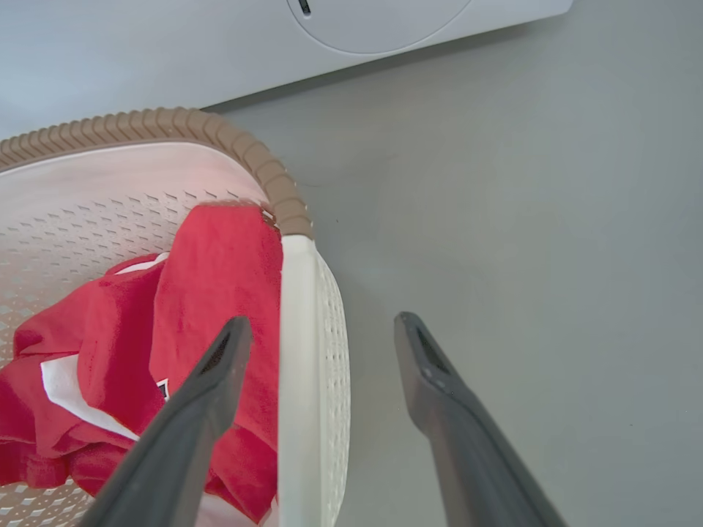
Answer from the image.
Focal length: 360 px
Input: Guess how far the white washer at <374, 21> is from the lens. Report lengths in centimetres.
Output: About 24.3 cm
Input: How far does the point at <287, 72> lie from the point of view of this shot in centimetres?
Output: About 27.2 cm
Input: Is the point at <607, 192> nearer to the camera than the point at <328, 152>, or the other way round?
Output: The point at <607, 192>
